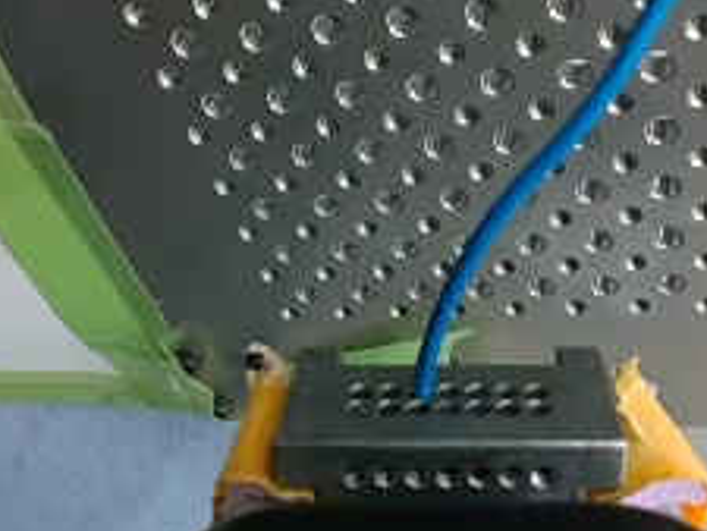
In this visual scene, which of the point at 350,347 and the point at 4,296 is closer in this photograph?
the point at 350,347

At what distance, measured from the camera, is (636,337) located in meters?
0.306

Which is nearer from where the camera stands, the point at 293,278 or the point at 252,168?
the point at 252,168

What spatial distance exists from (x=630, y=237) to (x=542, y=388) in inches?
6.88

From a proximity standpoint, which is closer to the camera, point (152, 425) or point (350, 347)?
point (350, 347)

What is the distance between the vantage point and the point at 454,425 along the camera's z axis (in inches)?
4.03

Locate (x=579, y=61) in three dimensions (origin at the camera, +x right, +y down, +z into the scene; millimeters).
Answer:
(56, -51, 233)

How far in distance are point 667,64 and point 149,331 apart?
21.6 cm

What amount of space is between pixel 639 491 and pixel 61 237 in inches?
10.36

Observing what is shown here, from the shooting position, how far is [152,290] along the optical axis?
1.122 feet

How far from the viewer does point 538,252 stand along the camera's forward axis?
11.27 inches

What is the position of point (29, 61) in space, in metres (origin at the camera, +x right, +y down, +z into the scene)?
(-0.090, -0.057, 0.273)

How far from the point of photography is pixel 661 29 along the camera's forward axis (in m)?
0.221

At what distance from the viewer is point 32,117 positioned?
0.949 ft

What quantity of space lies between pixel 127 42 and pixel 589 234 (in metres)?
0.141

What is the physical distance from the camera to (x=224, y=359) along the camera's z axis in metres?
0.365

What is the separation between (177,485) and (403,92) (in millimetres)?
287

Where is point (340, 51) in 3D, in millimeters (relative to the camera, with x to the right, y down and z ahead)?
(-3, -55, 247)

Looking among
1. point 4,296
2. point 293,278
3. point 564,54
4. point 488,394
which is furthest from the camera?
point 4,296

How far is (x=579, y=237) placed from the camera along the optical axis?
277 millimetres

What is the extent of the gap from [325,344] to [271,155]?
0.294 feet

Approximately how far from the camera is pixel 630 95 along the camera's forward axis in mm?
238

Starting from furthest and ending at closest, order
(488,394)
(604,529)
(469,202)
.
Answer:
(469,202) → (488,394) → (604,529)
